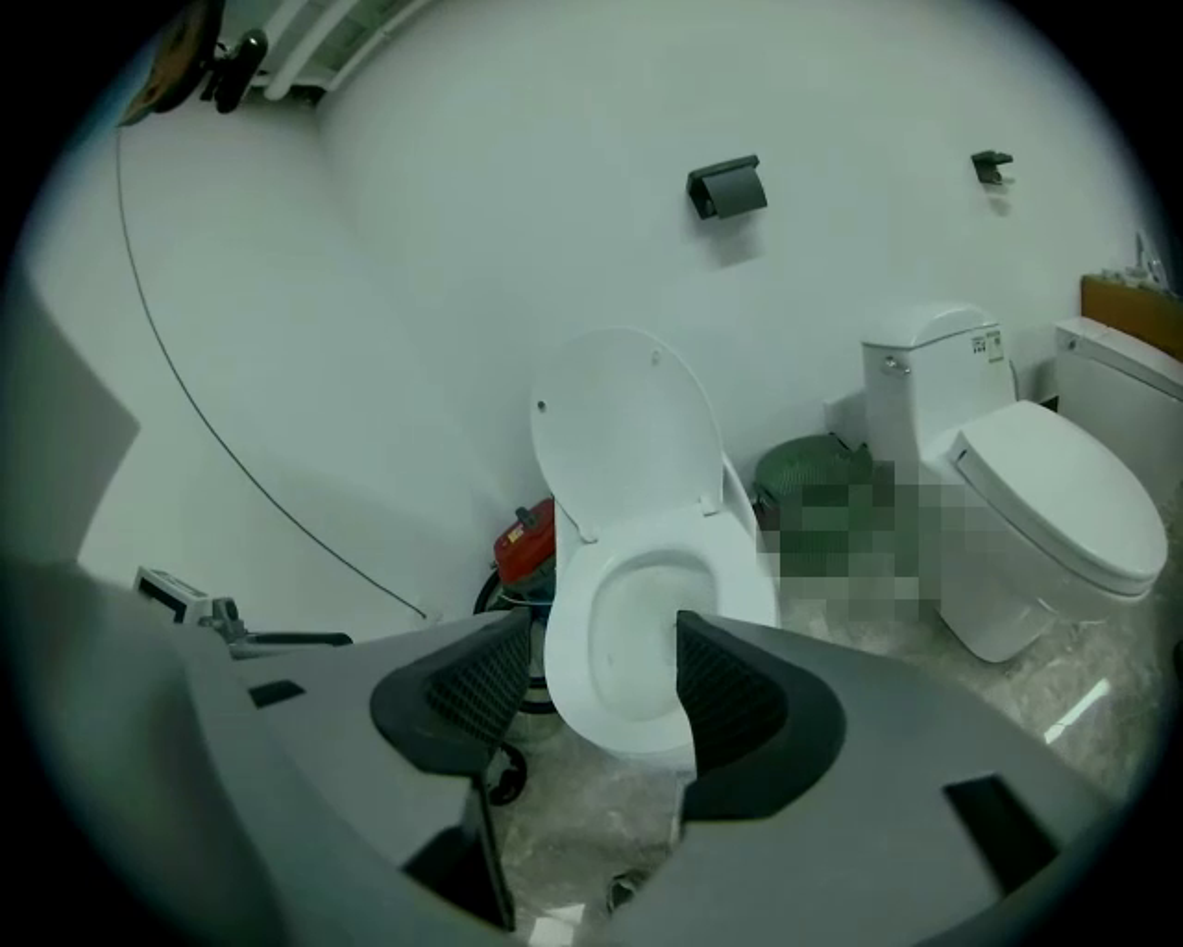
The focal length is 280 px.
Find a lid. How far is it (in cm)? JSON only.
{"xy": [621, 422], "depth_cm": 54.8}
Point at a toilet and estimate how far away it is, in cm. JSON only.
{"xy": [655, 524], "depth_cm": 55.8}
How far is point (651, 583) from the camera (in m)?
0.577
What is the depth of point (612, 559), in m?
0.544
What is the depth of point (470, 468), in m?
1.069
